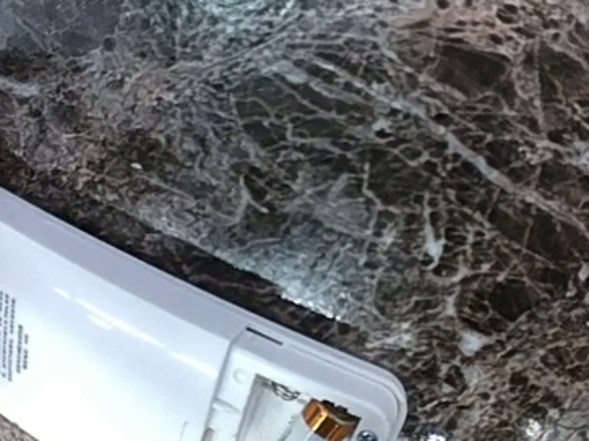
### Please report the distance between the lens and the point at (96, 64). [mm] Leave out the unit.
117

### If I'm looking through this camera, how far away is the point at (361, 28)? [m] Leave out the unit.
0.099

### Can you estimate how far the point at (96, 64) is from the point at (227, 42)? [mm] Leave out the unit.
33

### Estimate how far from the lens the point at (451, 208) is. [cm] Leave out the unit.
10.1

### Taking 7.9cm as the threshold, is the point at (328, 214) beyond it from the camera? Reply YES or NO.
YES

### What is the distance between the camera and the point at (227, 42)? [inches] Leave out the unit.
4.2

